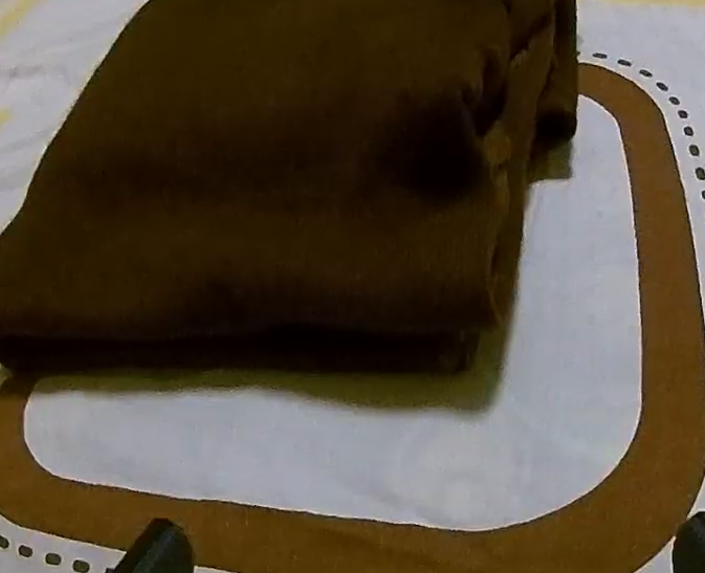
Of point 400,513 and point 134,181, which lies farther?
point 134,181

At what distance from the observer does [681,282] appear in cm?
16.9

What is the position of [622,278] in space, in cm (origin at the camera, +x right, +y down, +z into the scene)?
(7.8, -0.3, 17.5)

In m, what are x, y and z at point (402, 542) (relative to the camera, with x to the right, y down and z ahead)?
(0.011, 0.059, 0.142)

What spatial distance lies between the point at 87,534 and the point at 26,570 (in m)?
0.027

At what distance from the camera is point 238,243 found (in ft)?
0.609

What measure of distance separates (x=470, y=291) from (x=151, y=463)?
0.103 meters

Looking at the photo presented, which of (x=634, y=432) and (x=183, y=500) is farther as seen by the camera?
(x=183, y=500)

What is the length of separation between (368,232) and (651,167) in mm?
106

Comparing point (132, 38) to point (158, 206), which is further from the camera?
point (132, 38)

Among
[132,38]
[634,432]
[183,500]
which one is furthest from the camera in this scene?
[132,38]

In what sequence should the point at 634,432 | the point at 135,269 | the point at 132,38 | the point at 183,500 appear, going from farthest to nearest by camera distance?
the point at 132,38 > the point at 135,269 > the point at 183,500 > the point at 634,432

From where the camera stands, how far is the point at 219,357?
19.5 cm

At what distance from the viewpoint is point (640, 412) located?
0.147m

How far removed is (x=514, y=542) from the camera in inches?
5.29

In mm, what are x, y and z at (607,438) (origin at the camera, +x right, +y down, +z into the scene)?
(62, 37, 145)

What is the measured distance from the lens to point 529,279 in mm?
184

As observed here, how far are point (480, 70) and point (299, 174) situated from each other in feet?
0.203

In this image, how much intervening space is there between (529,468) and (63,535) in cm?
13.5

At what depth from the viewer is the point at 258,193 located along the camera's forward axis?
19.6 cm

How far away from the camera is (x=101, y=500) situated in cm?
17.3

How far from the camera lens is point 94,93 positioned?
0.253 m

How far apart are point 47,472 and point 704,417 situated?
0.194 metres
